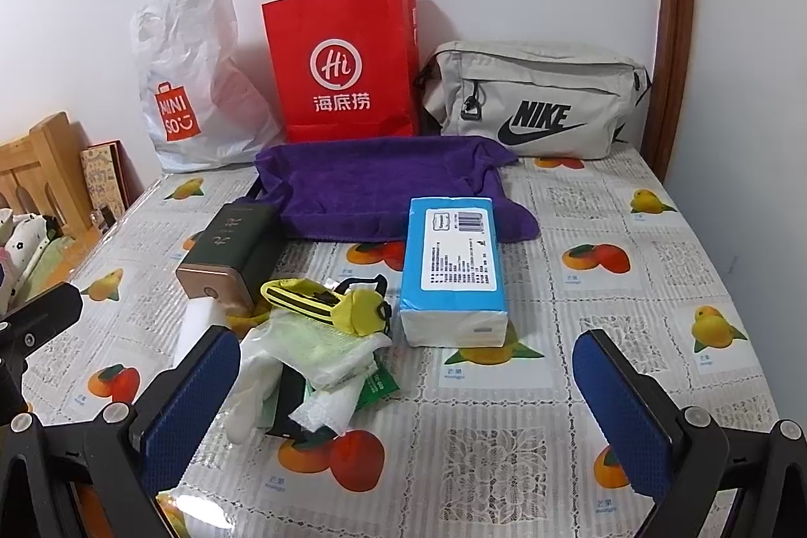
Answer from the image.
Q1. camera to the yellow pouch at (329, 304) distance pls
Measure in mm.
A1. 305 millimeters.

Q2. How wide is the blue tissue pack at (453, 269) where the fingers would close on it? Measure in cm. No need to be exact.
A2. 9 centimeters.

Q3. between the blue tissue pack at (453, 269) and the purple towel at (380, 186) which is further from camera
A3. The purple towel.

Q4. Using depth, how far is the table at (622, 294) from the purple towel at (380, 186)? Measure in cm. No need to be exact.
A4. 35 centimeters.

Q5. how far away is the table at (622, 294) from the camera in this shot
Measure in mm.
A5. 367 millimeters.

